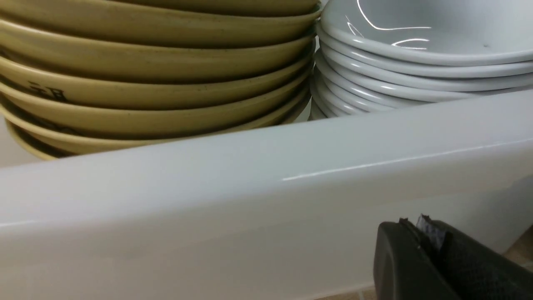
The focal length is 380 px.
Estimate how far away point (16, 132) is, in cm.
19.5
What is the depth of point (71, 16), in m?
0.152
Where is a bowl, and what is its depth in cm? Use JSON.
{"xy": [113, 21], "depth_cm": 15.4}
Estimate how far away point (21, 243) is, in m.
0.103
